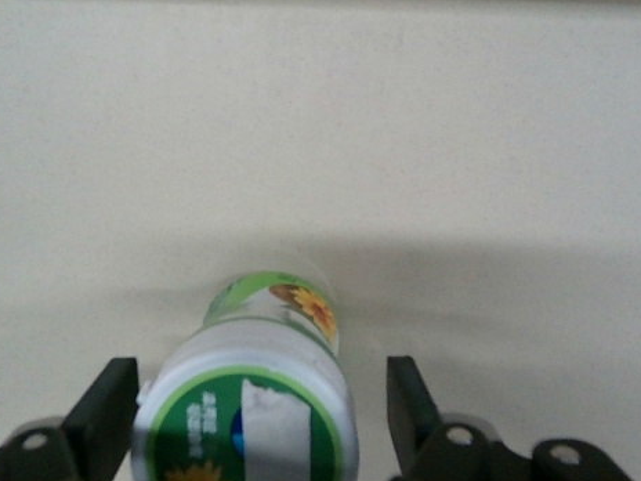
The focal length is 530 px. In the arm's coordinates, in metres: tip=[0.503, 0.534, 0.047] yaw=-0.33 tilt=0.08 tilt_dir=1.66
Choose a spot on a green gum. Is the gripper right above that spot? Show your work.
Green gum: at (250, 422)
Spot straight below the gripper: (264, 370)
Error right in the image ≈ 0.000 m
Error up in the image ≈ 0.000 m
Image right, in the arm's axes = (cos(yaw), sin(yaw)) = (cos(-0.33), sin(-0.33)) = (0.946, -0.324)
Image up, in the arm's axes = (-sin(yaw), cos(yaw)) = (0.324, 0.946)
Move = error right × image right + error up × image up = 0.000 × (0.946, -0.324) + 0.000 × (0.324, 0.946) = (0.000, 0.000) m
Goal = tip + move = (0.503, 0.534) + (0.000, 0.000) = (0.503, 0.534) m
Length of the move = √(0.000² + 0.000²) = 0.000 m
Lined up (within 0.02 m)? 0.000 < 0.02, so yes
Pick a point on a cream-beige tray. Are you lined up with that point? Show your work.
Cream-beige tray: at (264, 104)
Spot straight below the gripper: (264, 370)
Error right in the image ≈ -0.003 m
Error up in the image ≈ 0.083 m
Image right, in the arm's axes = (cos(yaw), sin(yaw)) = (cos(-0.33), sin(-0.33)) = (0.946, -0.324)
Image up, in the arm's axes = (-sin(yaw), cos(yaw)) = (0.324, 0.946)
Move = error right × image right + error up × image up = -0.003 × (0.946, -0.324) + 0.083 × (0.324, 0.946) = (0.024, 0.079) m
Goal = tip + move = (0.503, 0.534) + (0.024, 0.079) = (0.527, 0.613) m
Length of the move = √(0.024² + 0.079²) = 0.083 m
Lined up (within 0.02 m)? 0.083 ≥ 0.02, so no
